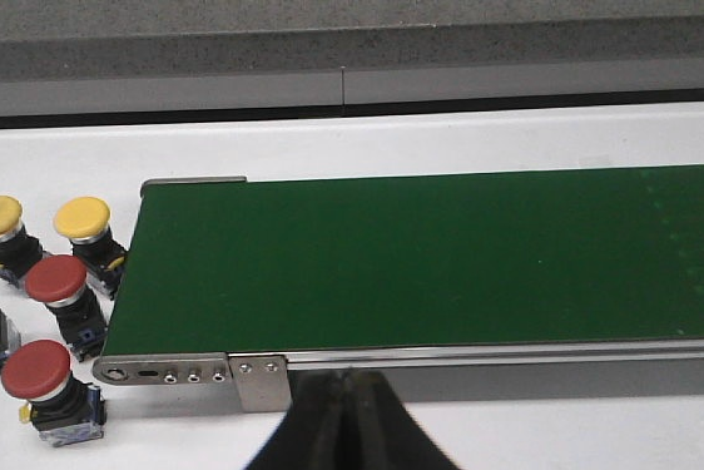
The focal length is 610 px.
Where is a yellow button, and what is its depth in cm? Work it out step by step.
Pixel: (83, 216)
Edges: (55, 217), (108, 217)
Size in the image = 108 − 55 = 53 px
True size ≈ 3.7 cm
Distance = focal length × true size / size in the image = 610 × 3.7 / 53 = 42.6 cm
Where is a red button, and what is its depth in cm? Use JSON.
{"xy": [39, 366], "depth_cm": 35.7}
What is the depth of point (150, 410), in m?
0.420
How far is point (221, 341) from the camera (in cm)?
37.1
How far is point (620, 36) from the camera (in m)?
0.550
